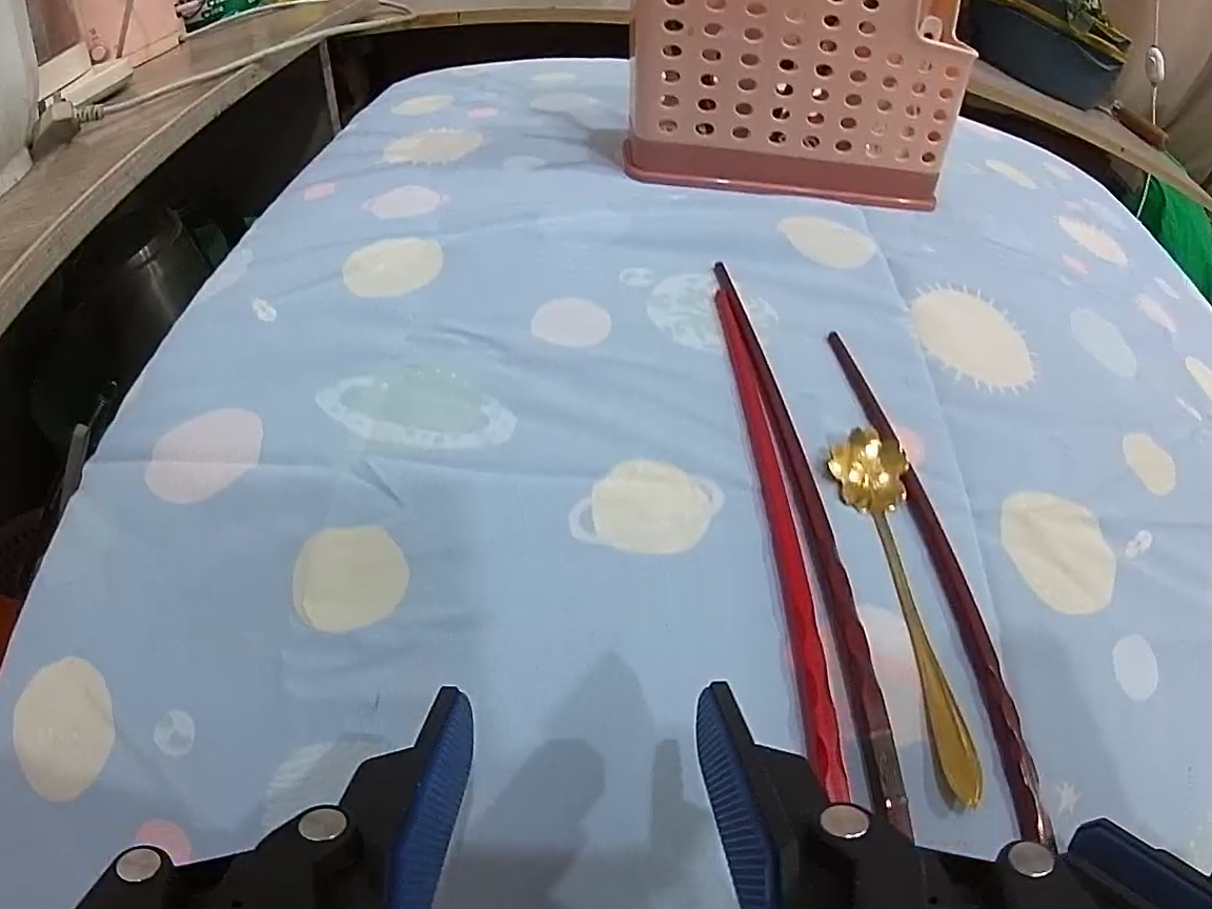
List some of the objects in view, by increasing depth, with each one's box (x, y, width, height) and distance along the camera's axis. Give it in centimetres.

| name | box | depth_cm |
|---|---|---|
| dark brown chopstick | [828, 331, 227, 518] | 14.1 |
| red chopstick | [714, 263, 198, 576] | 14.4 |
| red chopstick | [719, 307, 132, 496] | 15.2 |
| gold flower spoon | [828, 429, 156, 378] | 19.0 |

